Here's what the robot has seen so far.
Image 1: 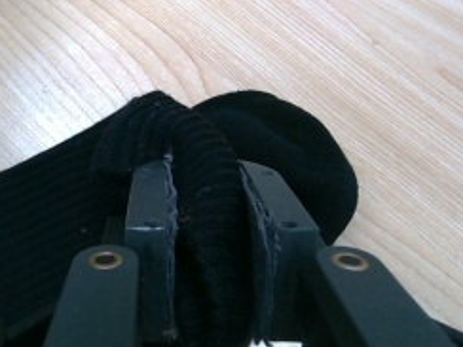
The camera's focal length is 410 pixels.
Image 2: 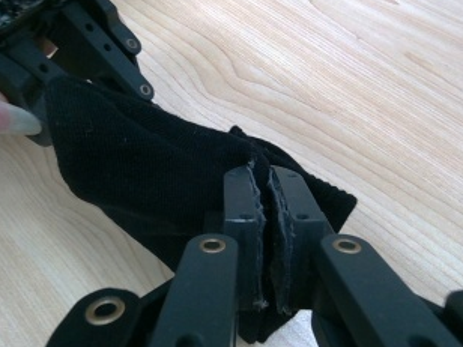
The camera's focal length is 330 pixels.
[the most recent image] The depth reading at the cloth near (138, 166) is 9.9 cm.
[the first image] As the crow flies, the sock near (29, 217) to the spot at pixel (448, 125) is 20.2 cm.
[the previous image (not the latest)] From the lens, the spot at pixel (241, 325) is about 8.2 cm away.
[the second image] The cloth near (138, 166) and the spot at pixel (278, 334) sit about 9.7 cm from each other.
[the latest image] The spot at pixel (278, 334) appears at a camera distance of 14.2 cm.
